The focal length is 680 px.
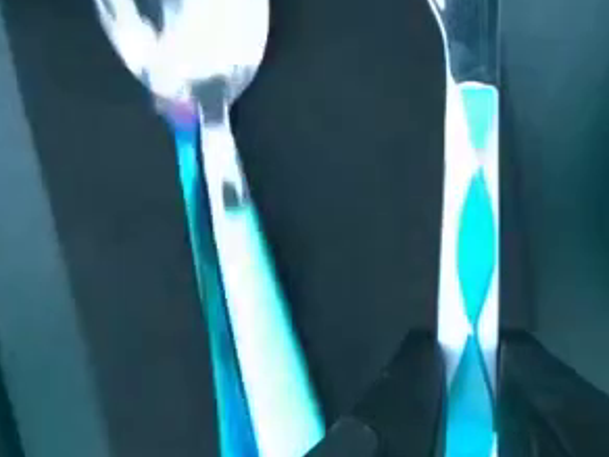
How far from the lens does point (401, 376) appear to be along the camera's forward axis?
85 millimetres

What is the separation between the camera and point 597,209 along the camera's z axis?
17.1cm

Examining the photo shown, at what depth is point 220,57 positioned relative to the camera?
0.550 ft

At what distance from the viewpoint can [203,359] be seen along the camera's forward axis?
0.641 feet

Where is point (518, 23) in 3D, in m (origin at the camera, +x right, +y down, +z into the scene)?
(0.054, -0.052, 0.167)

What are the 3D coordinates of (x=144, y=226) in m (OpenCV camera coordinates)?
(-0.042, 0.000, 0.192)

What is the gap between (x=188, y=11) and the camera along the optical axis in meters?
0.164

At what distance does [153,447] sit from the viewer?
7.94 inches

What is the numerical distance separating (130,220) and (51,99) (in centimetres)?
3.7

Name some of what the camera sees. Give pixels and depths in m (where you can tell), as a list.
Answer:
- blue handle (217, 307): 0.185 m
- thin blue-and-white striped straw (472, 220)
- narrow flat black rectangle (328, 178): 0.181 m

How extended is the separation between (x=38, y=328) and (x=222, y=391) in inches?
2.16

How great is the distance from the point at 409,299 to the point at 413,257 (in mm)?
12

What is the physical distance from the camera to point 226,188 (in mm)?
177

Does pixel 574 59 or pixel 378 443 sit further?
pixel 574 59

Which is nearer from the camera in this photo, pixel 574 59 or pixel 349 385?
pixel 574 59

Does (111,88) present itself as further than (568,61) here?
Yes

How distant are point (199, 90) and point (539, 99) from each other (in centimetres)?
8.6

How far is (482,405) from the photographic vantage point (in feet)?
0.331
